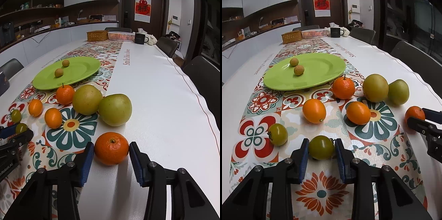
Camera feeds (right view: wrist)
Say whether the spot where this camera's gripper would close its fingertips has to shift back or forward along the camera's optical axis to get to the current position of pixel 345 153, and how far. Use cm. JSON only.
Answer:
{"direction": "back", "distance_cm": 4.1}

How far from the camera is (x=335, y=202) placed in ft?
0.261

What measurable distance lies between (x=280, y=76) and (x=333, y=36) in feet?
2.449

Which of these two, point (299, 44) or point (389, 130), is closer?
point (389, 130)

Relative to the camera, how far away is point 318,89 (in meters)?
0.209

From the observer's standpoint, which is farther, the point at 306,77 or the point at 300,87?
the point at 306,77

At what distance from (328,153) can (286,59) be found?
1.085 ft

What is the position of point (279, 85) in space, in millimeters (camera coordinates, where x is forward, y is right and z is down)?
(195, -109, -52)

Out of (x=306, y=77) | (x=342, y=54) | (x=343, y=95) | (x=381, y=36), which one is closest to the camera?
(x=343, y=95)

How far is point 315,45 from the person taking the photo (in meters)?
0.506

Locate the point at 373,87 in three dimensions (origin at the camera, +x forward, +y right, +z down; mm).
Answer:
(156, 68, -37)

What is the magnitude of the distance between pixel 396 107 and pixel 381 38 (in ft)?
6.564

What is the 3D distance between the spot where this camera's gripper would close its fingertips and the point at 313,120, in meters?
0.031

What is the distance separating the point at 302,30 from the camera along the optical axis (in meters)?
1.011

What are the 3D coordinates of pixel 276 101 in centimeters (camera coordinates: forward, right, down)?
(18.7, -11.1, -1.9)

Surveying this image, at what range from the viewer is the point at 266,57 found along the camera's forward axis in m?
0.443

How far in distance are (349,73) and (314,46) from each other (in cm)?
37.6

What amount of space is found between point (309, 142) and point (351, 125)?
68 mm

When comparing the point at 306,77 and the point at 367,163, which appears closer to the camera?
the point at 367,163

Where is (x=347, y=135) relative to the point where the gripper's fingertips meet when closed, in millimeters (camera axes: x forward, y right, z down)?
(10, 34, -6)

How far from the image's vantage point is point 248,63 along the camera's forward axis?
0.443 meters

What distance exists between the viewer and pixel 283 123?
0.151 m

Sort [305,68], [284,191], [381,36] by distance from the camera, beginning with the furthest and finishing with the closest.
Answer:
1. [381,36]
2. [305,68]
3. [284,191]

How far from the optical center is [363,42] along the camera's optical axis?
0.626 meters

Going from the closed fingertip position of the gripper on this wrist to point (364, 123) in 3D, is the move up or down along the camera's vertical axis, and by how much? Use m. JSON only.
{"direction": "up", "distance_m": 0.023}

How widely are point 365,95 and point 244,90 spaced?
32.9 cm

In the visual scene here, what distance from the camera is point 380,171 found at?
0.216 ft
